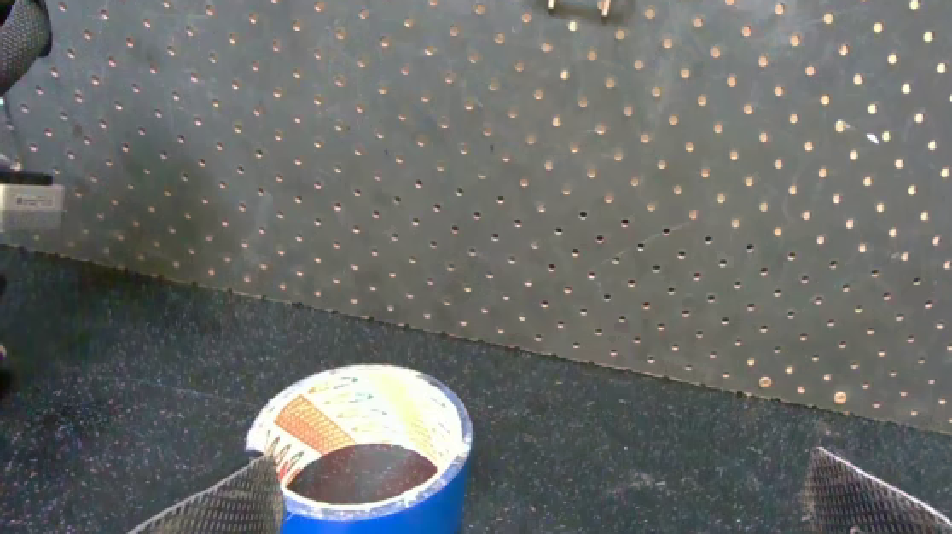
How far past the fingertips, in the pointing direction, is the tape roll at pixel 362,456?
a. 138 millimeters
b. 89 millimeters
a
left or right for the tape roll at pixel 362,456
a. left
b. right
a
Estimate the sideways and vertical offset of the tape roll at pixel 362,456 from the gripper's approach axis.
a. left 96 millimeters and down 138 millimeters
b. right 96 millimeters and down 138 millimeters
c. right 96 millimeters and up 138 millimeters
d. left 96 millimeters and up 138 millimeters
a
